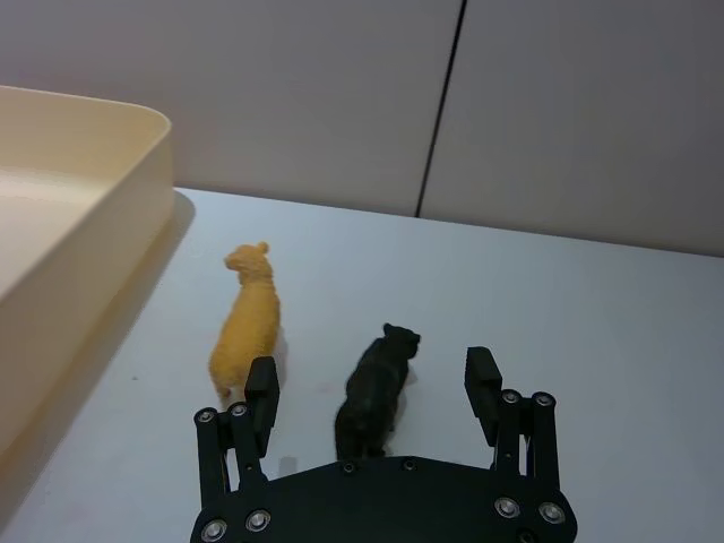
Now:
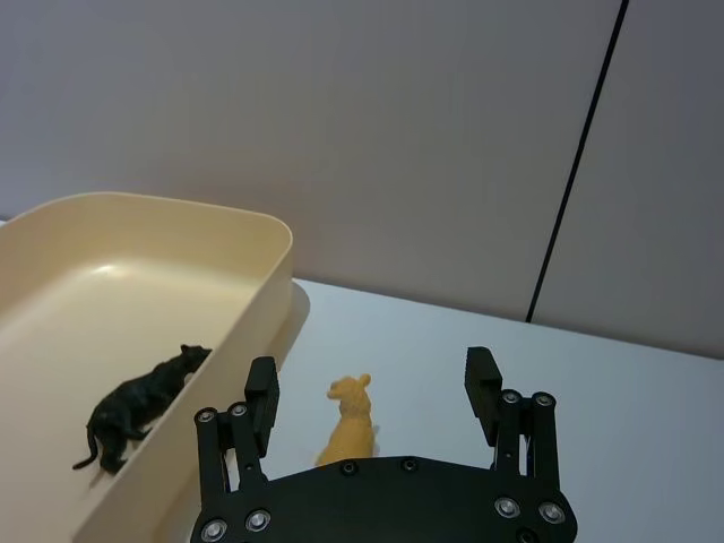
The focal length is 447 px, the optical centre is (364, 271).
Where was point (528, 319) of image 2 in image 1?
[417, 214]
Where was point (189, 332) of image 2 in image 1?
[51, 241]
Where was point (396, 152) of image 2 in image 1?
[278, 34]
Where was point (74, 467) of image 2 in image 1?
out of view
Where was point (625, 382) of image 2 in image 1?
[505, 260]
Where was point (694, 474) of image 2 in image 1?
[563, 320]
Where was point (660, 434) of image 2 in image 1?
[536, 295]
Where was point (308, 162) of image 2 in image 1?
[179, 47]
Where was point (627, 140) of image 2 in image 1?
[499, 24]
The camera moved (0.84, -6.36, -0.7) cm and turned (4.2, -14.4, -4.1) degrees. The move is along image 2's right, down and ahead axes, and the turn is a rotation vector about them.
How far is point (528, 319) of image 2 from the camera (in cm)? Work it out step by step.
Match in image 1: (417, 214)
Lens distortion: small
With the camera's turn undone = (417, 214) rotated by (-4.2, 14.4, 4.1) degrees = (539, 253)
Disparity in y = 253 - 319 = -66 px
Pixels from centre = 253 - 271 = -18 px
Depth = (focal length * move down - pixels from centre * move ahead) / disparity = (447 * (-6.36) - (-18) * (-0.7)) / (-66) = (-2842.92 - 12.6) / (-66) = -2855.52 / (-66) = 43.3 cm
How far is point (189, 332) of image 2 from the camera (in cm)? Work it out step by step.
Match in image 1: (51, 241)
Lens distortion: small
With the camera's turn undone = (51, 241) rotated by (-4.2, 14.4, 4.1) degrees = (198, 260)
Disparity in y = 260 - 332 = -72 px
Pixels from centre = 260 - 271 = -11 px
Depth = (focal length * move down - pixels from centre * move ahead) / disparity = (447 * (-6.36) - (-11) * (-0.7)) / (-72) = (-2842.92 - 7.7) / (-72) = -2850.62 / (-72) = 39.6 cm
